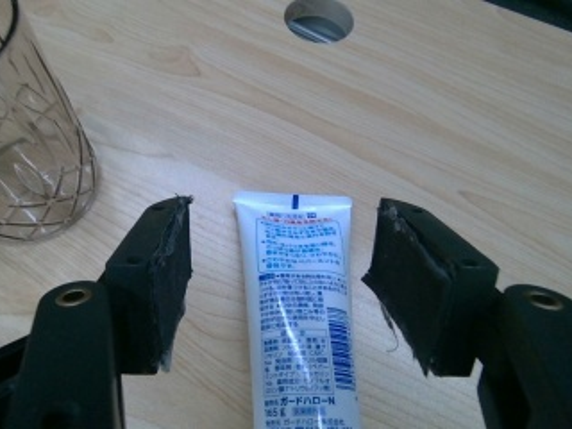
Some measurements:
> Pick the farther one: the point at (469, 34) or the point at (274, 81).
The point at (469, 34)
> How far off is the point at (142, 70) from whoever took this picture?
24.2 cm
> is the point at (147, 151) more distant from the lens than the white tube at (304, 302)
Yep
> Can you tell how far the point at (483, 47) is from the camera?
28.5 cm
> Depth of the point at (181, 356) from the viewer?
17.2 cm
> Is the point at (437, 86) less than 39 cm out from the lens?
Yep
> Find the real distance, not the image one, between the point at (437, 86) and the point at (147, 151).
19.0 cm
